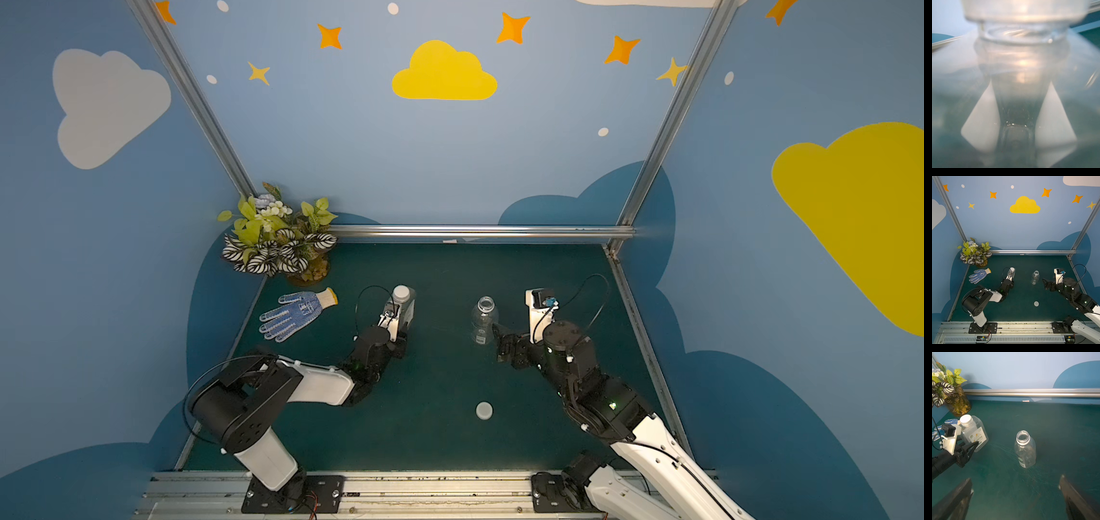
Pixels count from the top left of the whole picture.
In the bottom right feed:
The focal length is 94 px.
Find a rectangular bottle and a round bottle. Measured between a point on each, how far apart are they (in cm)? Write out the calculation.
Rectangular bottle: pixel (980, 436), depth ≈ 40.1 cm
Round bottle: pixel (1025, 449), depth ≈ 28.5 cm
Gap in the image plane ≈ 18.1 cm
Depth gap = 40.1 - 28.5 = 11.6 cm
Distance = sqrt(gap in the image plane^2 + depth gap^2) = sqrt(18.1^2 + 11.6^2) = 21.5 cm
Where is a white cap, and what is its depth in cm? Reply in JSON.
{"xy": [966, 420], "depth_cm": 33.9}
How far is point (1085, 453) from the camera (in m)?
0.373
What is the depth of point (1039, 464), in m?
0.380
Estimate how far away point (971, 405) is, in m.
0.748
